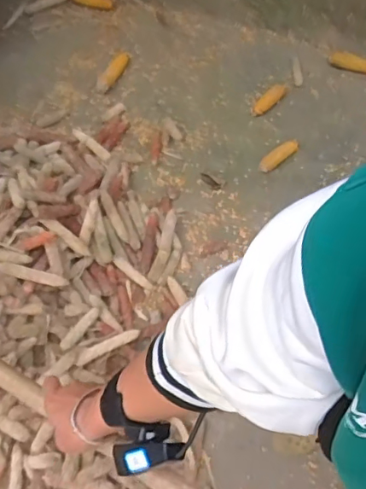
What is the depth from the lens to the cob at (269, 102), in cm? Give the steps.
Edges: (253, 115), (284, 84)
True span across the view ≈ 14.5 cm
Span in the image = √((284 − 253)² + (115 − 84)²) = 44 px
Focal length ≈ 500 px
Distance from the camera = focal length × true span ÷ span in the image = 500 × 14.5 ÷ 44 = 164.8 cm
